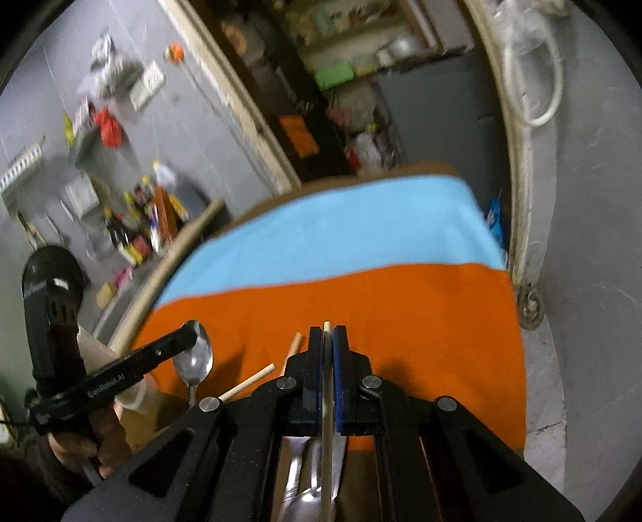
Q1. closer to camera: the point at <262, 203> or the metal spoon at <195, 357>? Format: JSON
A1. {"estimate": "metal spoon at <195, 357>"}

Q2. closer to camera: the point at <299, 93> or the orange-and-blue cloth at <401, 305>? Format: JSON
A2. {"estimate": "orange-and-blue cloth at <401, 305>"}

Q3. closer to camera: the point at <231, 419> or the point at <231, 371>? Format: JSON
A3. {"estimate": "point at <231, 419>"}

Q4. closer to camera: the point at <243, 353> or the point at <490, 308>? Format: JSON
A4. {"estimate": "point at <490, 308>"}

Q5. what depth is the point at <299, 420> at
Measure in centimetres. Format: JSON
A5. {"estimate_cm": 6.7}

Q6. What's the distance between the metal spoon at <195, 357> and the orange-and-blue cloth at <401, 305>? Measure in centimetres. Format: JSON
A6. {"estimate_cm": 17.2}

